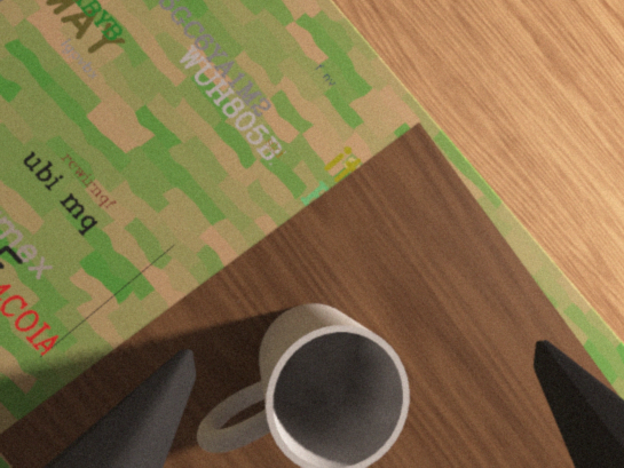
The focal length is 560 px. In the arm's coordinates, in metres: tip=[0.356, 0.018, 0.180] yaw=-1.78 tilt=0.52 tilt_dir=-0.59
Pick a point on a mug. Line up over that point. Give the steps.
Mug: pixel (318, 393)
Spot straight below the gripper: (293, 294)
Gap right in the picture ≈ 0.014 m
Gap up in the picture ≈ -0.060 m
Picture right, in the arm's axes = (cos(yaw), sin(yaw)) = (cos(-1.78), sin(-1.78)) = (-0.208, -0.978)
Picture up, in the arm's axes = (-sin(yaw), cos(yaw)) = (0.978, -0.208)
Move = gap right * picture right + gap up * picture up = 0.014 * (-0.208, -0.978) + (-0.060) * (0.978, -0.208) = (-0.062, -0.001) m
Goal = tip + move = (0.356, 0.018) + (-0.062, -0.001) = (0.294, 0.017) m
Length of the move = sqrt((-0.062)^2 + (-0.001)^2) = 0.062 m
Lined up already (within 0.02 m)? 0.062 >= 0.02, so no
